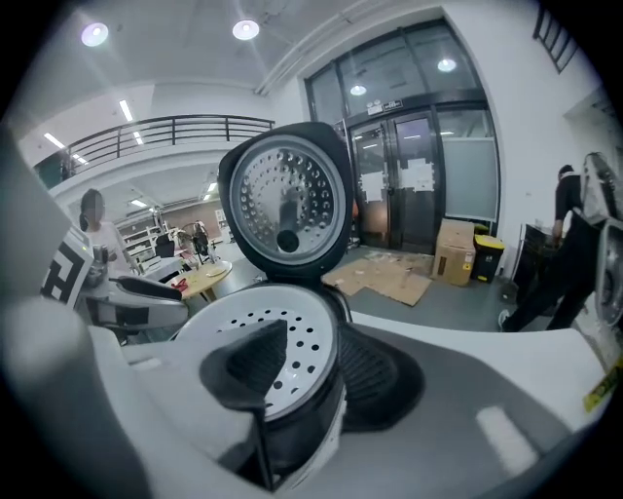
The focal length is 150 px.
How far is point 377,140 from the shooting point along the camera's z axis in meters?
2.198

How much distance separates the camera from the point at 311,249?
0.888 ft

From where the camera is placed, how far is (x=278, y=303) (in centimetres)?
25.4

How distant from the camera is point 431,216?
2.037 metres

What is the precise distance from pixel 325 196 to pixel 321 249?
0.092 meters

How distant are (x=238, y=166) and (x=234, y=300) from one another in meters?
0.252

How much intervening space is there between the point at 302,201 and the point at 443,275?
2118 mm

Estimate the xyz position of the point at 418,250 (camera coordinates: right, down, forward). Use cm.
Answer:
(194.8, 1.4, 239.8)

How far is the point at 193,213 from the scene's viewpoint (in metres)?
5.565

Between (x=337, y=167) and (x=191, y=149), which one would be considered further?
(x=191, y=149)

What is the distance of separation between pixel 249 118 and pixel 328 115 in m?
2.043

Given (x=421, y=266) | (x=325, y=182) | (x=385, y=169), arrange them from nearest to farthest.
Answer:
1. (x=325, y=182)
2. (x=421, y=266)
3. (x=385, y=169)

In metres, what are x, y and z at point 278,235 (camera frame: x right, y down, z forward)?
(-0.067, -0.029, 0.279)

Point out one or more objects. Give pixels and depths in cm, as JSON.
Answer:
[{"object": "tray", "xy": [313, 326], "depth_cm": 15.8}]

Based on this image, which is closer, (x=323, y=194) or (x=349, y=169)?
(x=349, y=169)

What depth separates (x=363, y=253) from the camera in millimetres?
2719

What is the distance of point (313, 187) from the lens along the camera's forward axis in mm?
224

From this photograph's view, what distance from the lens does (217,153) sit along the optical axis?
251.1 cm
